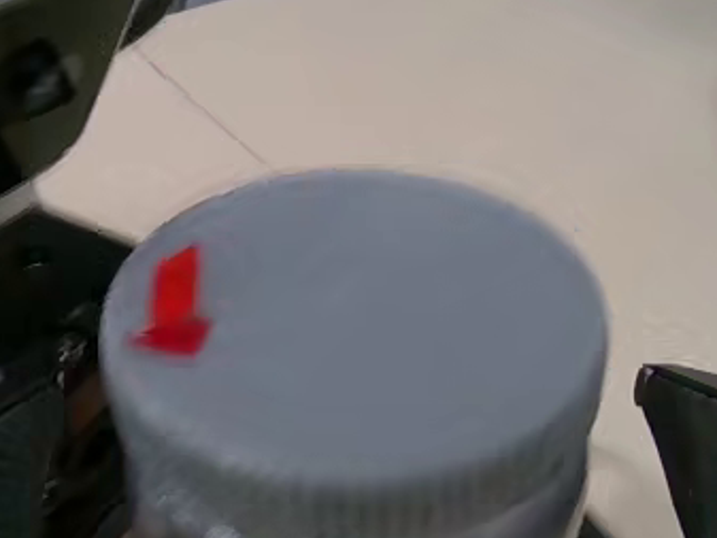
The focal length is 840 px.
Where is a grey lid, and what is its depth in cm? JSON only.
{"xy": [394, 377], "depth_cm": 7.8}
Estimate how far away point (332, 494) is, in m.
0.073
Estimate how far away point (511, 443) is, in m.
0.078
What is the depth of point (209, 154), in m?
0.464
